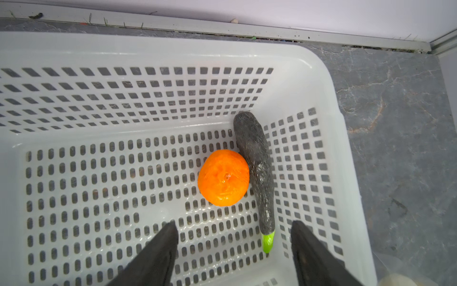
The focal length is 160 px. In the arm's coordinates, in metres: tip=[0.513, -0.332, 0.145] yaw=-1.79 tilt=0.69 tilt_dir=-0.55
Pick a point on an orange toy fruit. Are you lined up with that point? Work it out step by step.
Orange toy fruit: pixel (224, 177)
Spot straight below the gripper: (205, 201)
Error right in the image ≈ 0.013 m
Error up in the image ≈ 0.029 m
Image right, in the arm's axes = (cos(yaw), sin(yaw)) = (cos(-1.79), sin(-1.79)) = (-0.217, -0.976)
Image up, in the arm's axes = (-sin(yaw), cos(yaw)) = (0.976, -0.217)
Move = error right * image right + error up * image up = 0.013 * (-0.217, -0.976) + 0.029 * (0.976, -0.217) = (0.025, -0.019) m
New position = tip + move = (0.513, -0.332) + (0.025, -0.019) = (0.538, -0.351) m
Length of the move = sqrt(0.025^2 + (-0.019)^2) = 0.031 m
Lined up (within 0.02 m)? 0.031 >= 0.02, so no
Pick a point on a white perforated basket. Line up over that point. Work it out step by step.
White perforated basket: pixel (172, 51)
Spot straight below the gripper: (205, 201)
Error right in the image ≈ -0.039 m
Error up in the image ≈ 0.113 m
Image right, in the arm's axes = (cos(yaw), sin(yaw)) = (cos(-1.79), sin(-1.79)) = (-0.217, -0.976)
Image up, in the arm's axes = (-sin(yaw), cos(yaw)) = (0.976, -0.217)
Move = error right * image right + error up * image up = -0.039 * (-0.217, -0.976) + 0.113 * (0.976, -0.217) = (0.119, 0.014) m
New position = tip + move = (0.513, -0.332) + (0.119, 0.014) = (0.632, -0.318) m
Length of the move = sqrt(0.119^2 + 0.014^2) = 0.120 m
Lined up before the move (within 0.02 m)? 0.120 >= 0.02, so no
